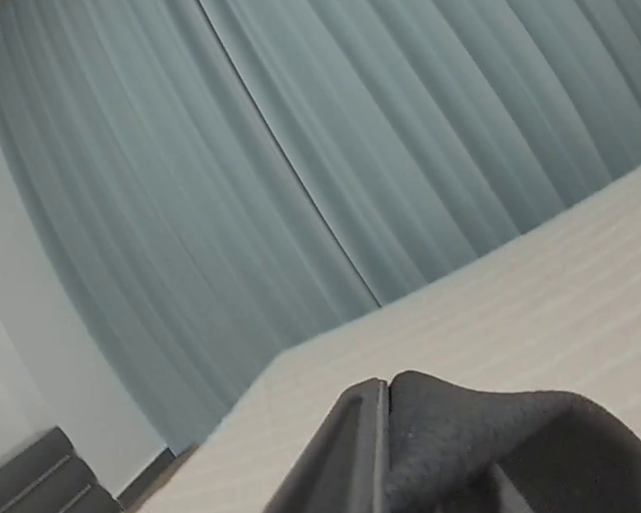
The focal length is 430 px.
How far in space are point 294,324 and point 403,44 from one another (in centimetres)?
120.3

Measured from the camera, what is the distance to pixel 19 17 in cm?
196.3

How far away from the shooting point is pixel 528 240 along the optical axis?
40.84 inches

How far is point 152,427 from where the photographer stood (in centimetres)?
242.0

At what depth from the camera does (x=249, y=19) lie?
1495 millimetres

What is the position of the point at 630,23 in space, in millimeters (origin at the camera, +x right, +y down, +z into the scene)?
(1039, -747, 1050)

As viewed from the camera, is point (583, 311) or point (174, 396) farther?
point (174, 396)

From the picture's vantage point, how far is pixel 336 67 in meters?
1.438

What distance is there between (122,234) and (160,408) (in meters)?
1.006

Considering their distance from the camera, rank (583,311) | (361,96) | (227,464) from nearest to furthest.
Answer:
1. (583,311)
2. (227,464)
3. (361,96)

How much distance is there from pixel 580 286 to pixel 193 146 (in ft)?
5.102

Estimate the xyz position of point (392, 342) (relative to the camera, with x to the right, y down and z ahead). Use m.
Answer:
(0.166, 0.206, 1.004)

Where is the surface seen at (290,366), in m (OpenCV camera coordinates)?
(-0.096, 0.340, 1.336)

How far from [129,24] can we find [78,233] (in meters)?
1.118

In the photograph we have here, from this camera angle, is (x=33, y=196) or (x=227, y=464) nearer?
(x=227, y=464)

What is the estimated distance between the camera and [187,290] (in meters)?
1.999

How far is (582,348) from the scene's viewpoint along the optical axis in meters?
0.527

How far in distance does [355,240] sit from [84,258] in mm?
1531

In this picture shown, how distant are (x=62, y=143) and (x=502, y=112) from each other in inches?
84.10

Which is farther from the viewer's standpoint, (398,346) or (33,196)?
(33,196)

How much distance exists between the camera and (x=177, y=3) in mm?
1580

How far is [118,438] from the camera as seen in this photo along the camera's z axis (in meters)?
2.238

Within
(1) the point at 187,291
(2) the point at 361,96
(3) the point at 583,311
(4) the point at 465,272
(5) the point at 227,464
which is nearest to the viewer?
(3) the point at 583,311
